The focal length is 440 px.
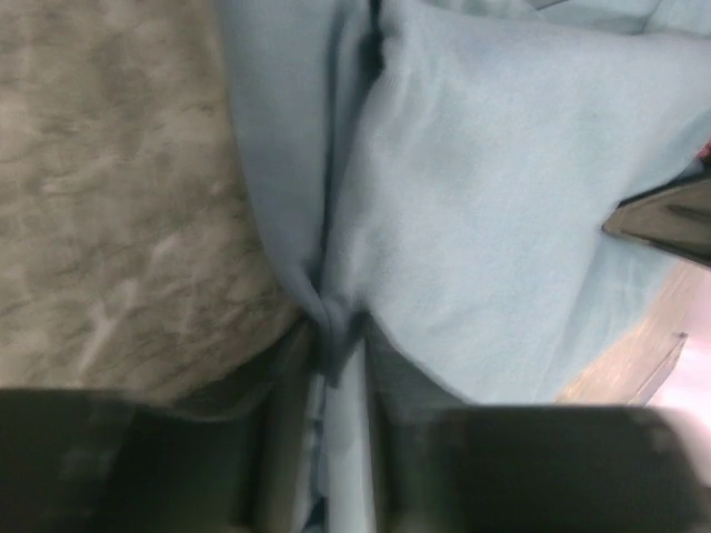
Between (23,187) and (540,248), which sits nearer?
(23,187)

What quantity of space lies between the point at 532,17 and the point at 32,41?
0.153 meters

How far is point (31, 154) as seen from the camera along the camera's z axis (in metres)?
0.086

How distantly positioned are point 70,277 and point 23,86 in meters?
0.041

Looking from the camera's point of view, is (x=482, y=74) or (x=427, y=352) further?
(x=427, y=352)

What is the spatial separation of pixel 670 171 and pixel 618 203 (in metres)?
0.036

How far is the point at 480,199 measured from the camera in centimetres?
16.8

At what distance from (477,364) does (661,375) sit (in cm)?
65.5

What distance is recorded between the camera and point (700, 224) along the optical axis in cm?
24.4

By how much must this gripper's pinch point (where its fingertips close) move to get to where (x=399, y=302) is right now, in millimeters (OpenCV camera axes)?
(22, -6, 10)

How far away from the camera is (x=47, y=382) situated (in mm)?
105

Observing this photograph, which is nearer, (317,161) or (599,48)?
(317,161)

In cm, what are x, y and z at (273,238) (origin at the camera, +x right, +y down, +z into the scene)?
(-2.3, -0.9, 12.7)

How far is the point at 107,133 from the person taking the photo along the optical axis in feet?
0.304

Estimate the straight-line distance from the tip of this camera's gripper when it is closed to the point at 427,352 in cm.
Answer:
5.7

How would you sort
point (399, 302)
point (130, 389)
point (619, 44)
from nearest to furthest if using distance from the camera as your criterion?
point (130, 389)
point (399, 302)
point (619, 44)

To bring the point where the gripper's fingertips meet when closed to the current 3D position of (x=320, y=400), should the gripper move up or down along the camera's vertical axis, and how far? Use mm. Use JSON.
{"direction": "down", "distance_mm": 31}

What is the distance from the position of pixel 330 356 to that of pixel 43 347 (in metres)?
0.085

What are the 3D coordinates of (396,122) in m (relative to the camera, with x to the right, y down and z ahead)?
(0.012, -0.043, 0.127)

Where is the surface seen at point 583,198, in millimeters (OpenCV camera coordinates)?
(120, -37, 224)

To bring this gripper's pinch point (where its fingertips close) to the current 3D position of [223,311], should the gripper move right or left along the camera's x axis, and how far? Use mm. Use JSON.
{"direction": "left", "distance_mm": 33}

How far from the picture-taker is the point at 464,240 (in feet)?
0.564

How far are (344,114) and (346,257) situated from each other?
0.138ft

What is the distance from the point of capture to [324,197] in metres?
0.131

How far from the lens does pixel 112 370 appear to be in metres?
0.114

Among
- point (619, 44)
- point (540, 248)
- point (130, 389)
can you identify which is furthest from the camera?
point (540, 248)

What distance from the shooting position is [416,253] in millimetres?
154
